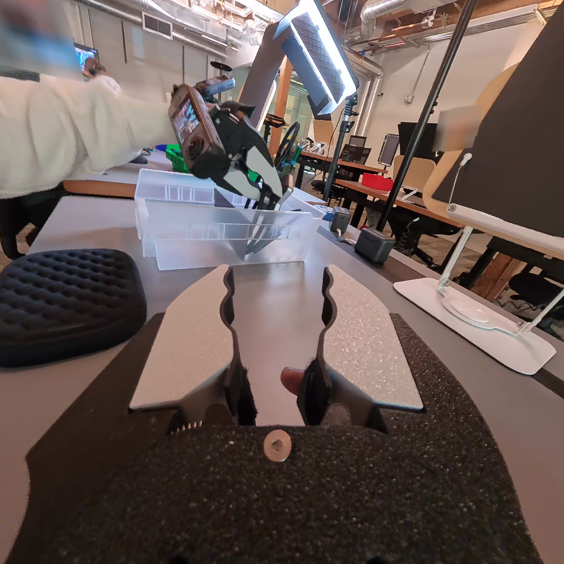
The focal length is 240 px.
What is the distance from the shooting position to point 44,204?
2.549ft

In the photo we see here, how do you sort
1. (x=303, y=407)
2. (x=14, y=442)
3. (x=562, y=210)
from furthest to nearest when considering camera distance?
(x=562, y=210)
(x=14, y=442)
(x=303, y=407)

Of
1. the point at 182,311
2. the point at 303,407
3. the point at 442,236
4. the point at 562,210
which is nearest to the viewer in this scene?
the point at 182,311

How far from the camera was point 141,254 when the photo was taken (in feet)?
1.228

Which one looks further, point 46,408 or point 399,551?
point 46,408

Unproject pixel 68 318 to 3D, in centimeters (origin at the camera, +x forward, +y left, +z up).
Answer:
(21.6, 19.5, -3.4)

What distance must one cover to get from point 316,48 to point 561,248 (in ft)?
2.564

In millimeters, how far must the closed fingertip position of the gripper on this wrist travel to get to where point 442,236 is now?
5084

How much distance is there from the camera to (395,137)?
2680mm

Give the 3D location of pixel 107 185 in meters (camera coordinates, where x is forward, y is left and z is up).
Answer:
(0.543, 0.399, 0.222)

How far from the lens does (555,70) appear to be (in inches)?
12.69

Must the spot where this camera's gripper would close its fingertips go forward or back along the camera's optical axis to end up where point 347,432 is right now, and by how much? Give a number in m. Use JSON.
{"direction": "back", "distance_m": 0.092}

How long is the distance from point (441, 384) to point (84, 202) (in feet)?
2.164

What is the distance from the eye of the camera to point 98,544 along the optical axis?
0.038 metres

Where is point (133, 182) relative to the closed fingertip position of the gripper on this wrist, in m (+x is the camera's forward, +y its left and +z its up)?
(0.430, 0.358, 0.233)

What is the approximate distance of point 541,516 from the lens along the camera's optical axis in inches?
6.97

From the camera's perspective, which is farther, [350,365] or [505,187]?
[505,187]

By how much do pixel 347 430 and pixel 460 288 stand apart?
2.002 feet

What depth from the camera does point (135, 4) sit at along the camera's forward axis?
4509 millimetres

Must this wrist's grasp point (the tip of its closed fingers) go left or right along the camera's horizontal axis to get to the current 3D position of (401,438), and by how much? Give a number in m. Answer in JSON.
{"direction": "right", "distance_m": 0.029}

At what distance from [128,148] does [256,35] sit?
266.24 inches

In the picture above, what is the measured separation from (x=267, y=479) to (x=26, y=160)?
429mm

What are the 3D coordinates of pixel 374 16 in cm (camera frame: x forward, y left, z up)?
(337.8, -132.7, 378.5)

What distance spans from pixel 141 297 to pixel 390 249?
50.3 centimetres

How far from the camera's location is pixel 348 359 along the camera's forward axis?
0.074m

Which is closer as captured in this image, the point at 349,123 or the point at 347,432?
the point at 347,432

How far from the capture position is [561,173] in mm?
305
